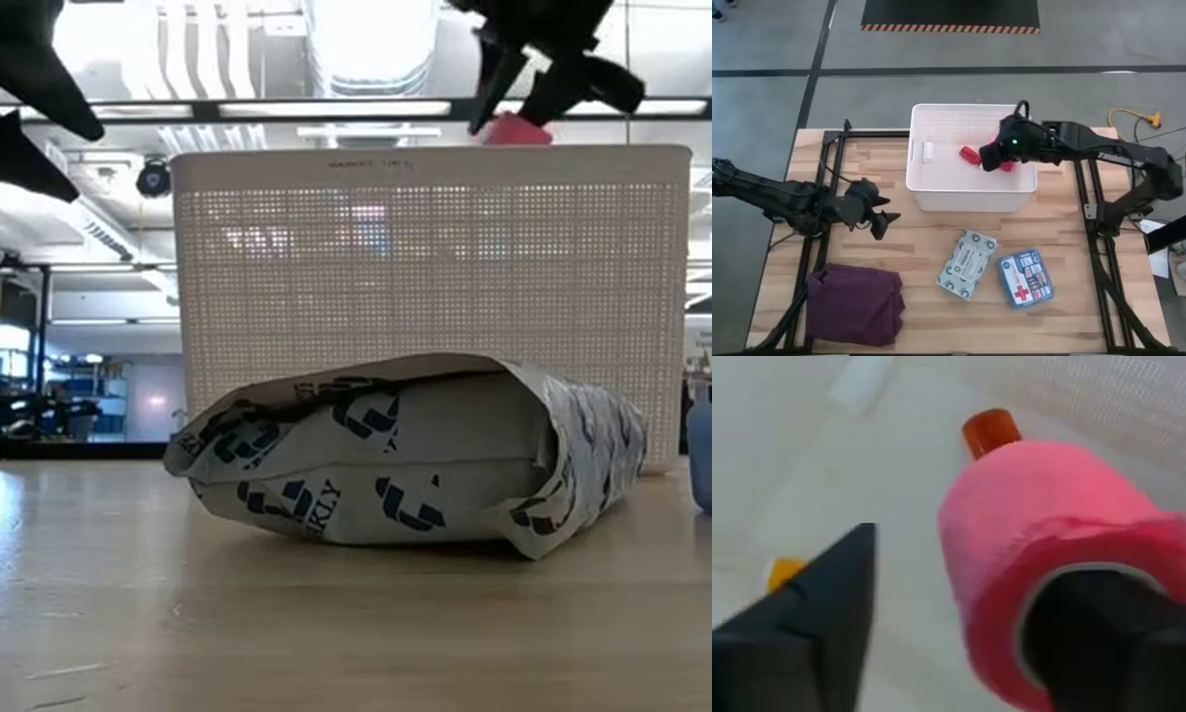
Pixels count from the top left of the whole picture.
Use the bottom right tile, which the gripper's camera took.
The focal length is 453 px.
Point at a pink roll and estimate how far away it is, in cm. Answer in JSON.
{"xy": [1067, 556], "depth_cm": 8.4}
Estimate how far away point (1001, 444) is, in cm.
36.7
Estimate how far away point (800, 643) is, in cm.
5.5
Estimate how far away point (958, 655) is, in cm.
34.0
